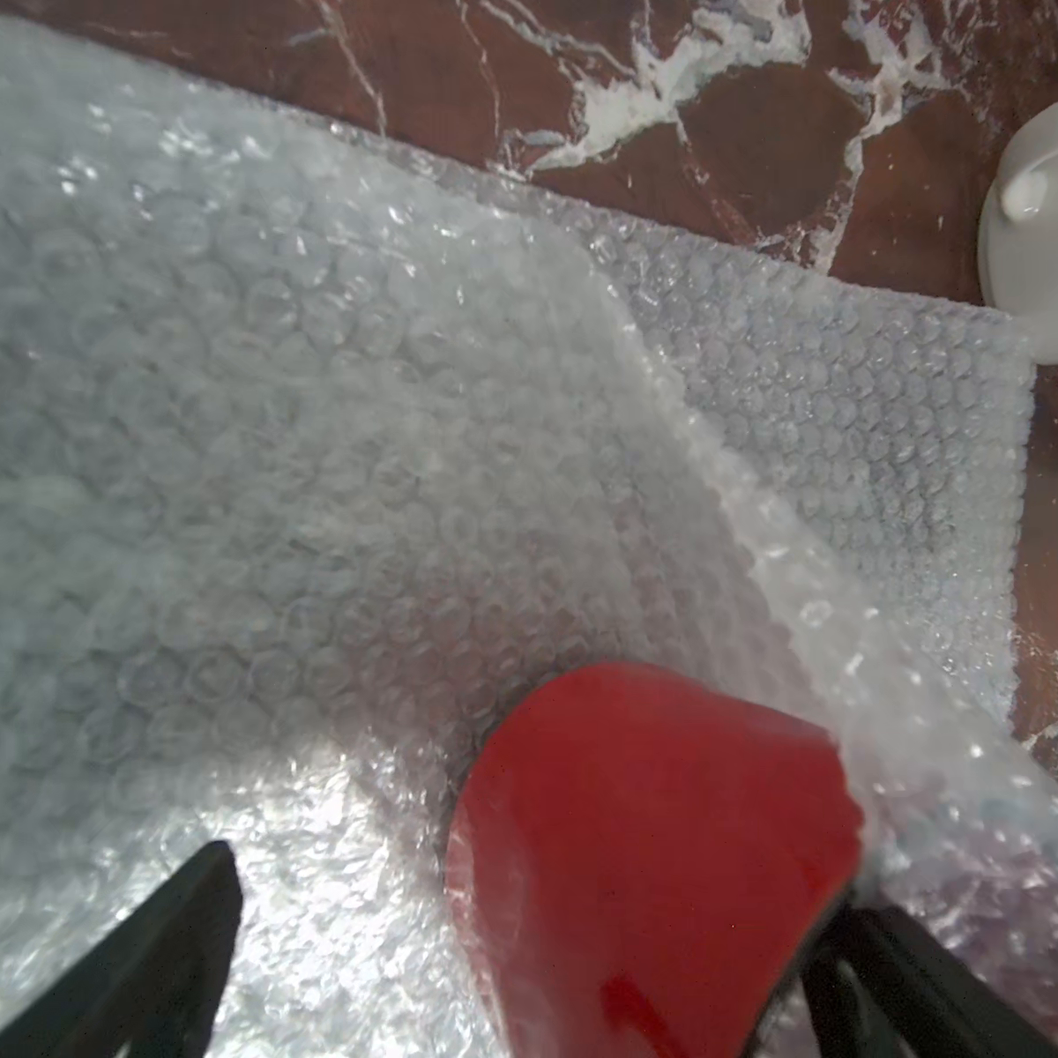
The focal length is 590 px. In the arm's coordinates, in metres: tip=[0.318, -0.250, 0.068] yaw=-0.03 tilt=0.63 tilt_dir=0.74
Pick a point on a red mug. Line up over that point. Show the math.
Red mug: at (658, 845)
Where the gripper would land: (413, 748)
Error right in the image ≈ 0.016 m
Error up in the image ≈ 0.006 m (measured parallel to the ground, though from here the point appears below the landing spot)
Image right, in the arm's axes = (cos(yaw), sin(yaw)) = (cos(-0.03), sin(-0.03)) = (1.000, -0.030)
Image up, in the arm's axes = (-sin(yaw), cos(yaw)) = (0.030, 1.000)
Move = error right × image right + error up × image up = 0.016 × (1.000, -0.030) + 0.006 × (0.030, 1.000) = (0.016, 0.006) m
New position = tip + move = (0.318, -0.250) + (0.016, 0.006) = (0.334, -0.244) m
Distance to move = √(0.016² + 0.006²) = 0.017 m
Lined up to begin with (within 0.02 m)? 0.017 < 0.02, so yes
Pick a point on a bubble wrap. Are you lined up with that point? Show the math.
Bubble wrap: at (214, 414)
Where the gripper would land: (413, 748)
Error right in the image ≈ -0.040 m
Error up in the image ≈ 0.071 m
Image right, in the arm's axes = (cos(yaw), sin(yaw)) = (cos(-0.03), sin(-0.03)) = (1.000, -0.030)
Image up, in the arm's axes = (-sin(yaw), cos(yaw)) = (0.030, 1.000)
Move = error right × image right + error up × image up = -0.040 × (1.000, -0.030) + 0.071 × (0.030, 1.000) = (-0.038, 0.072) m
New position = tip + move = (0.318, -0.250) + (-0.038, 0.072) = (0.280, -0.178) m
Distance to move = √((-0.038)² + 0.072²) = 0.081 m
Lined up (within 0.02 m)? 0.081 ≥ 0.02, so no
